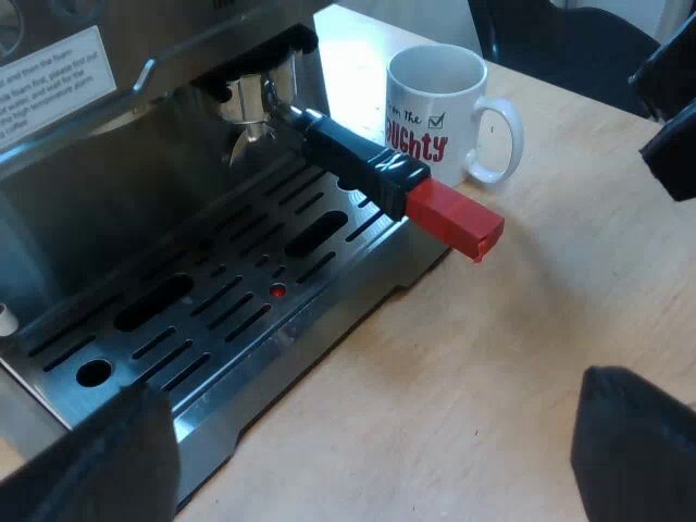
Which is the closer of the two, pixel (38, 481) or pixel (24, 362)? Of pixel (38, 481) and pixel (24, 362), the shallower in depth is pixel (38, 481).
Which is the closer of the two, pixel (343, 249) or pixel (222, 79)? Of pixel (343, 249) and pixel (222, 79), the shallower in depth is pixel (222, 79).
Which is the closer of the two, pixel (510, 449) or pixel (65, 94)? Of pixel (510, 449) and pixel (65, 94), the shallower in depth is pixel (65, 94).
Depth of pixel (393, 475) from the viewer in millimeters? The distance from the camera to pixel (393, 475) comes out to 393 millimetres.
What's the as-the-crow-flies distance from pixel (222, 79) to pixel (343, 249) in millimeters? Measured in 3D, the distance from pixel (222, 79) to pixel (343, 249) is 142 millimetres.
